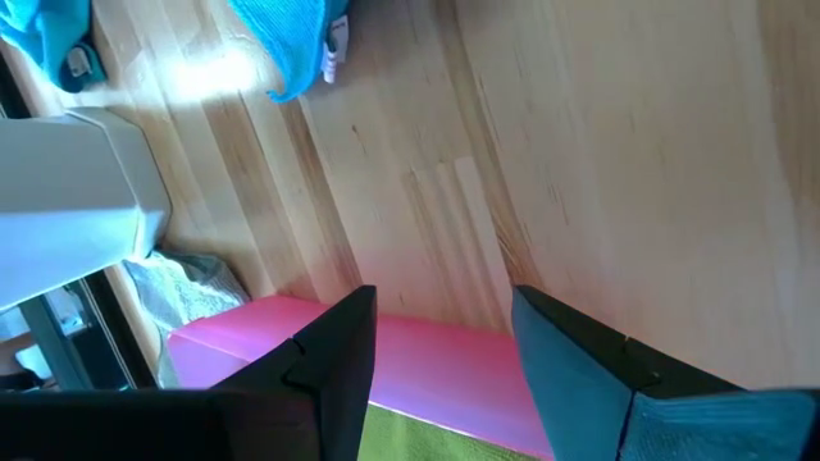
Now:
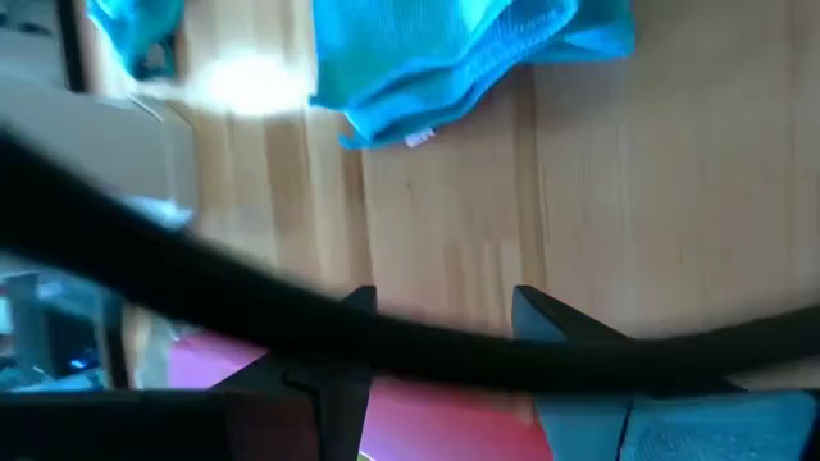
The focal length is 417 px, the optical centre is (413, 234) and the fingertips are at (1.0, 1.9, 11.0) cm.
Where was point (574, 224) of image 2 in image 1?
[521, 123]
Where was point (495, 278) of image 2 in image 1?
[458, 201]
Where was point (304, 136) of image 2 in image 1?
[243, 108]
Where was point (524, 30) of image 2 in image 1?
out of view
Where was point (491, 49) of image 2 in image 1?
out of view
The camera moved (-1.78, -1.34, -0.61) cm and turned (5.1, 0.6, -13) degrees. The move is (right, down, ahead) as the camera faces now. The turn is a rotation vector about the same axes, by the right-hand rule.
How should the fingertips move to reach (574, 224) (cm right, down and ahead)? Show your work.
In image 1: (521, 123)
Lens distortion: small
With the camera's turn undone = (521, 123) rotated by (-5.1, -0.6, 13) degrees = (532, 188)
Parallax in x = 532 - 574 = -42 px
Pixels from centre = 532 - 413 = 119 px
Depth = (focal length * move right - pixels from centre * move ahead) / parallax = (417 * (-1.78) - 119 * (-0.61)) / (-42) = (-742.26 - (-72.59)) / (-42) = -669.67 / (-42) = 15.9 cm
Right of the camera = (x - centre x) * depth / focal length = (574 - 413) * 15.9 / 417 = 6.1 cm
Down from the camera = (y - centre y) * depth / focal length = (224 - 234) * 15.9 / 417 = -0.4 cm
Offset = (right, down, depth) - fingertips = (6.1, -0.4, 15.9) - (1.0, 1.9, 11.0) = (5.1, -2.3, 4.9) cm
Between the fingers? no
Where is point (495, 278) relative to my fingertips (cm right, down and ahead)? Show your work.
In image 1: (458, 201)
Lens distortion: small
With the camera's turn undone = (458, 201) rotated by (-5.1, -0.6, 13) degrees = (456, 248)
Parallax in x = 456 - 495 = -39 px
Pixels from centre = 456 - 413 = 43 px
Depth = (focal length * move right - pixels from centre * move ahead) / parallax = (417 * (-1.78) - 43 * (-0.61)) / (-39) = (-742.26 - (-26.23)) / (-39) = -716.03 / (-39) = 18.4 cm
Right of the camera = (x - centre x) * depth / focal length = (495 - 413) * 18.4 / 417 = 3.6 cm
Down from the camera = (y - centre y) * depth / focal length = (278 - 234) * 18.4 / 417 = 1.9 cm
Offset = (right, down, depth) - fingertips = (3.6, 1.9, 18.4) - (1.0, 1.9, 11.0) = (2.6, 0.0, 7.4) cm
Between the fingers? no
